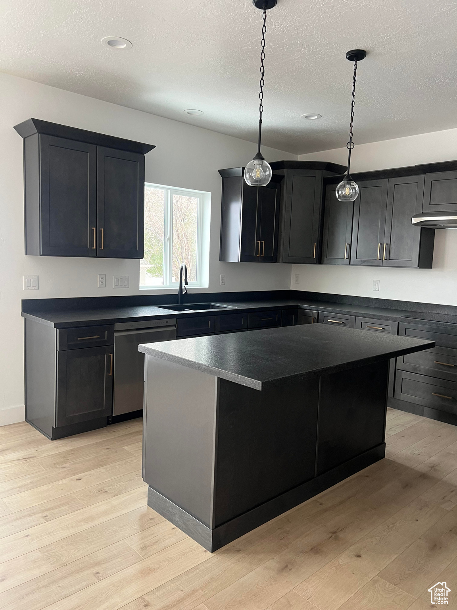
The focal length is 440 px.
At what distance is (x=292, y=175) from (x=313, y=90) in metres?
1.51

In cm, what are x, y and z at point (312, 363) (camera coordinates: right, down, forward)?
(40, 28, 212)

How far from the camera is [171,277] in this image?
15.3 ft

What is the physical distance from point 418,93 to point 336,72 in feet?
2.57

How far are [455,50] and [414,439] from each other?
278 centimetres

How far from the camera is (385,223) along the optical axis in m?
4.50

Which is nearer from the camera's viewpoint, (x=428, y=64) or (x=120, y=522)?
(x=120, y=522)

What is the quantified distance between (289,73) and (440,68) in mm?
1000

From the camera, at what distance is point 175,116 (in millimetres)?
4223

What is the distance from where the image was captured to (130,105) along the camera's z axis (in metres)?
3.95

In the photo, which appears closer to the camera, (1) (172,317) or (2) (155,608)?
(2) (155,608)

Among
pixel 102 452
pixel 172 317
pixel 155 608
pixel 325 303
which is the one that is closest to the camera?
pixel 155 608

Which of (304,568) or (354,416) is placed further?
(354,416)

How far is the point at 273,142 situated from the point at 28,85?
2.71m

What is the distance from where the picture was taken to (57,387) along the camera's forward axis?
3184mm

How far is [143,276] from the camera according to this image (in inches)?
174

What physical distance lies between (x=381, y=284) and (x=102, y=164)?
320 cm

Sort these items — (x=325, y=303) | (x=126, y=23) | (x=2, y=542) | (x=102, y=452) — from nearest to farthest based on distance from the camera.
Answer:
(x=2, y=542)
(x=126, y=23)
(x=102, y=452)
(x=325, y=303)

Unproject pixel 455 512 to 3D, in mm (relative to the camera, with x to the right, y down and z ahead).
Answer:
(1297, 1184, 2525)

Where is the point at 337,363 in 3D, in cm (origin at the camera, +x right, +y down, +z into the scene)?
(53, 28, 215)

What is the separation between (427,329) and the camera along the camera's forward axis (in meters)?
3.99

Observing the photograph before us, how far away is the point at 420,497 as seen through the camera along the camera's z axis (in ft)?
8.77

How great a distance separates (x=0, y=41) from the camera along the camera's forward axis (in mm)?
2754
